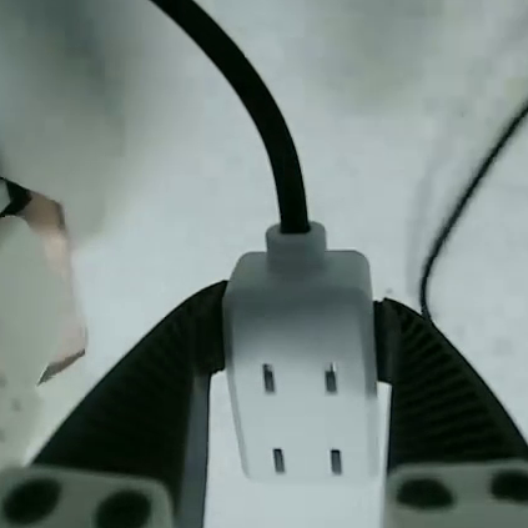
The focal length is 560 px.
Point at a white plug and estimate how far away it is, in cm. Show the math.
Pixel: (297, 298)
Opposite edges: (294, 235), (307, 479)
Size in pixels = sqrt((307 - 294)^2 + (479 - 235)^2) = 244 px
Real size ≈ 5.6 cm
Depth = focal length * real size / size in pixels = 560 * 5.6 / 244 = 12.9 cm
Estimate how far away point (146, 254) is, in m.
0.215
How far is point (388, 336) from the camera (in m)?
0.120
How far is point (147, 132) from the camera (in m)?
0.196
